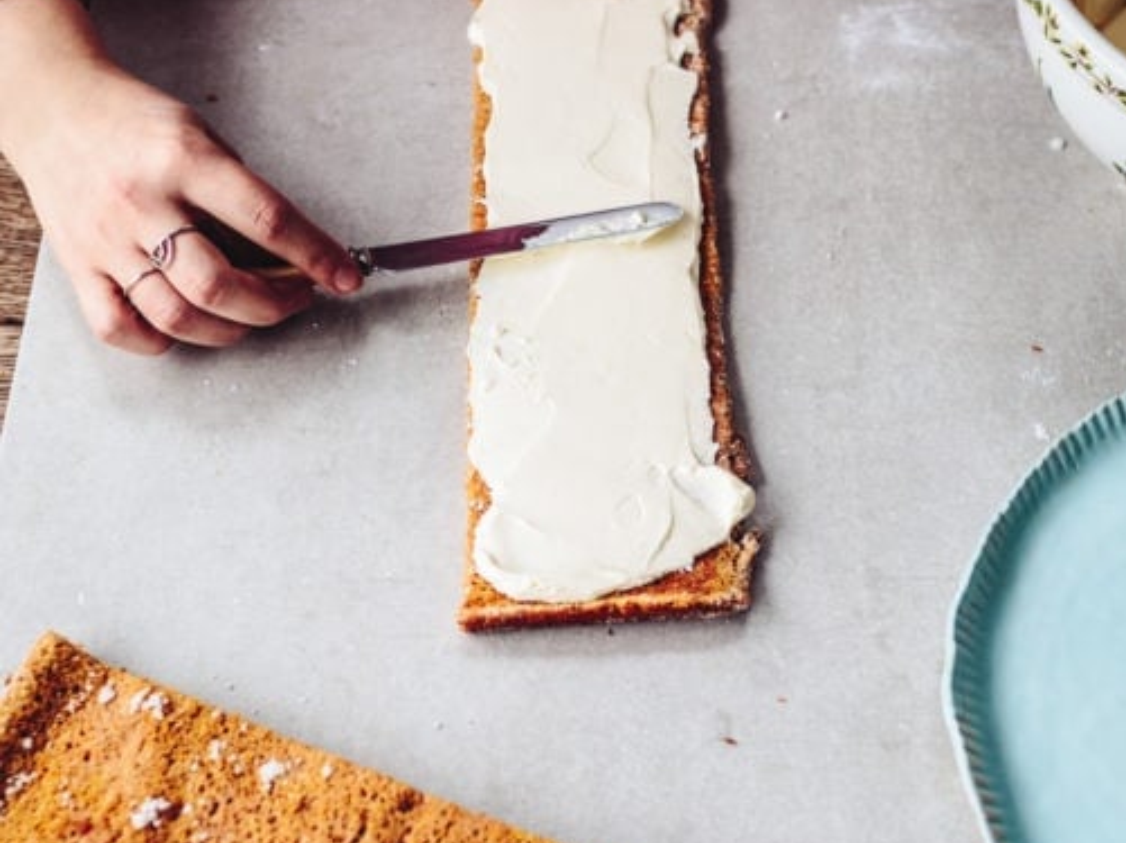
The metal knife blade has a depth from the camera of thirty-three inches.
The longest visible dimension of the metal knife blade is five inches.
